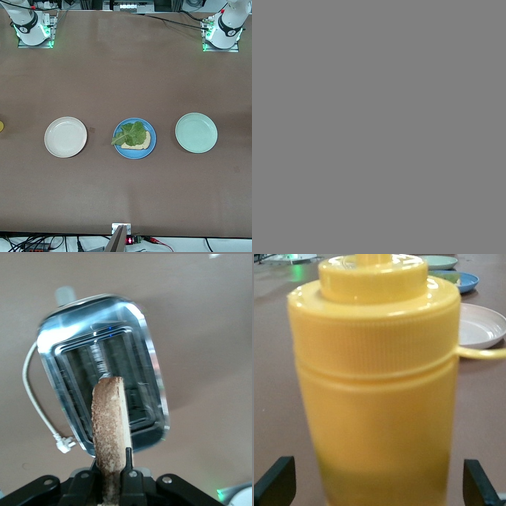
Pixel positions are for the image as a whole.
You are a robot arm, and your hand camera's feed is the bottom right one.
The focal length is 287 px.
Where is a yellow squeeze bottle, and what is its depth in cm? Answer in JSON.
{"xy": [376, 366], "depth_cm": 9.6}
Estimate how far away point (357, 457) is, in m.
0.114
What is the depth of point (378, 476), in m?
0.118
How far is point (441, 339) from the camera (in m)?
0.103
